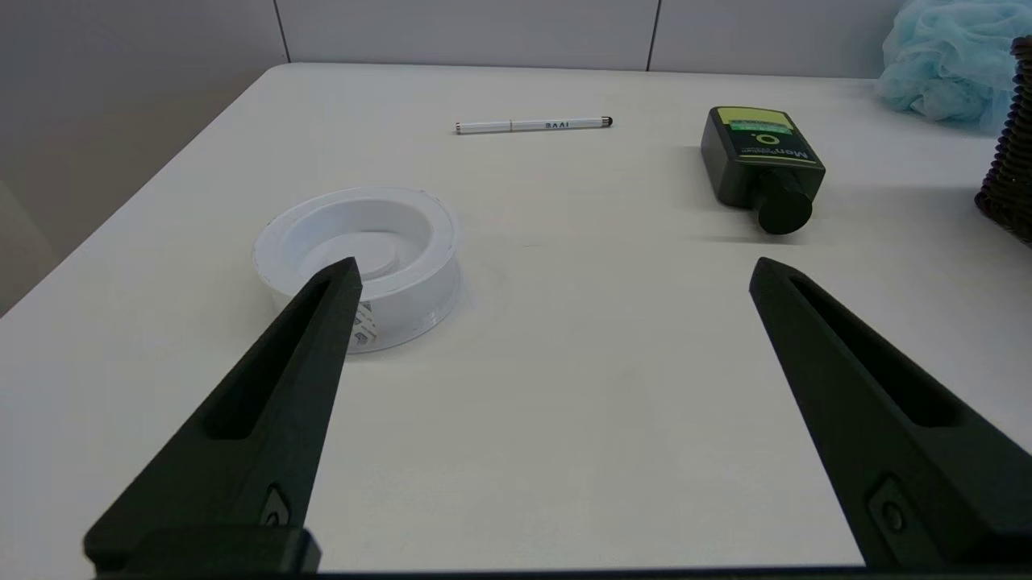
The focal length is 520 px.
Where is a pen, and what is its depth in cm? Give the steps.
Pixel: (597, 122)
Edge pixels: (455, 128), (612, 121)
Size in the image = sqrt((612 - 455)**2 + (128 - 121)**2) = 157 px
Actual size ~ 13.9 cm
Distance = focal length * actual size / size in the image = 520 * 13.9 / 157 = 46.0 cm
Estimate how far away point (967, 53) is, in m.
0.45
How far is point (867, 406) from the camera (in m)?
0.08
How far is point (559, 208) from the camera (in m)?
0.36
